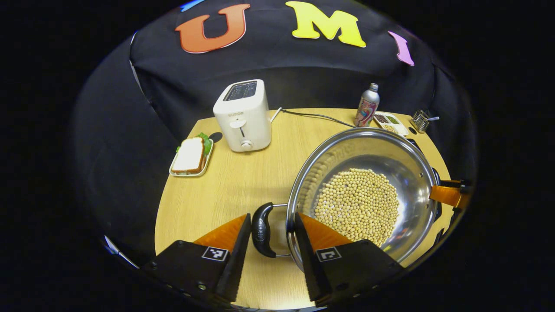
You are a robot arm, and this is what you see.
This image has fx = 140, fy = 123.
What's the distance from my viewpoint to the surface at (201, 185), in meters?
0.301m
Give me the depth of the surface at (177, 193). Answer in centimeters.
28.4cm
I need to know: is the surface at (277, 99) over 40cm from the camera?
Yes
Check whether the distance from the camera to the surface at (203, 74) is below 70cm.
Yes
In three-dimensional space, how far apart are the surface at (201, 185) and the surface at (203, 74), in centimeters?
47.3cm
